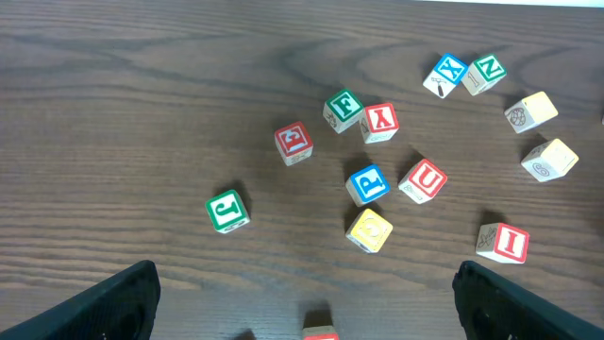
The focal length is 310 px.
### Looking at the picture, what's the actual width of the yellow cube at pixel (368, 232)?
About 3.3 centimeters

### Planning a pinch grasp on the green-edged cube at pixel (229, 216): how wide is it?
About 3.1 centimeters

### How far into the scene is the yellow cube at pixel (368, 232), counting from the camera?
About 28.3 centimeters

